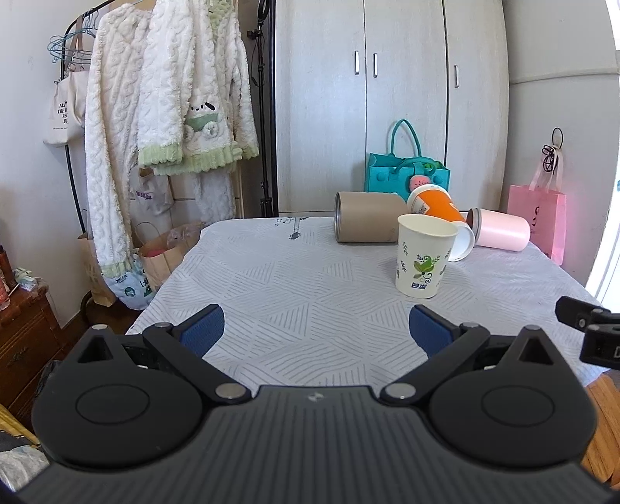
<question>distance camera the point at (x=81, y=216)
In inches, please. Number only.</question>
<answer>41.9</answer>
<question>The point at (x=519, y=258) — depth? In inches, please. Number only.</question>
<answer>15.4</answer>
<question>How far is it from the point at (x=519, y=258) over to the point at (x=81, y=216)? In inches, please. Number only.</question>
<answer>63.6</answer>
